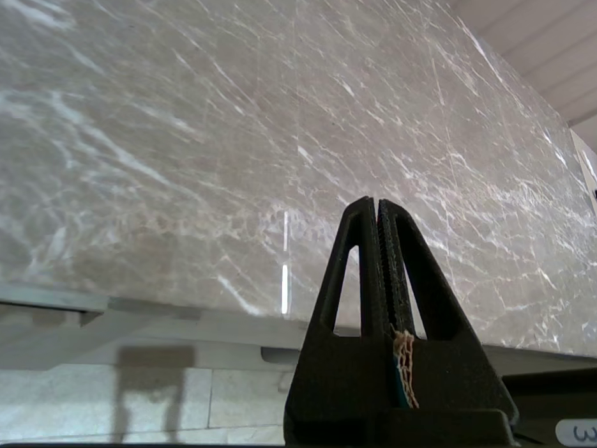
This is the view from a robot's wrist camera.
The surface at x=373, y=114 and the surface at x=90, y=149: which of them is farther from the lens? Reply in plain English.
That would be the surface at x=373, y=114.
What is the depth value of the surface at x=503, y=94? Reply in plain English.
Looks like 66.0 centimeters.
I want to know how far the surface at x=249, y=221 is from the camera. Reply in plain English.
Looks like 27.0 centimeters.
